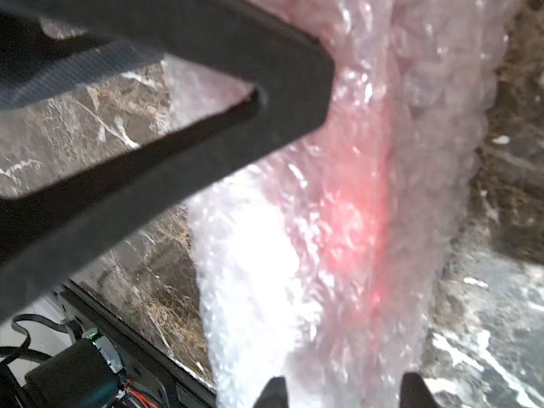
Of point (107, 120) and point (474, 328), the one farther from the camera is point (107, 120).
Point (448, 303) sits 5.0 inches from the camera.
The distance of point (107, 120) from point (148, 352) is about 8.0 inches.
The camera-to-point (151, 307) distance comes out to 12.8 inches.
